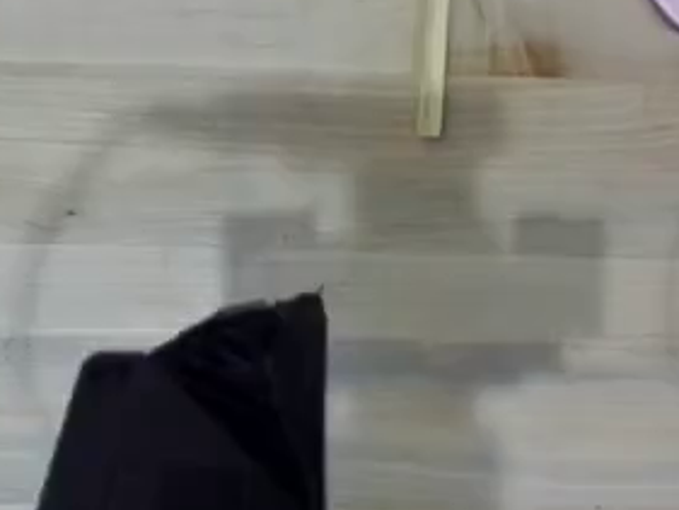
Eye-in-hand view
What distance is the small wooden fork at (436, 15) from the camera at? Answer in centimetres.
44.5 centimetres
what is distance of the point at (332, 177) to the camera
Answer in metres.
0.451 metres
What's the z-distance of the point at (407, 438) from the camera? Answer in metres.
0.465 metres
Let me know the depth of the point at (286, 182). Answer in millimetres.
450 millimetres
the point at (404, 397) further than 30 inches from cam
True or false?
false
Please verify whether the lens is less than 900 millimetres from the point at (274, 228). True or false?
true
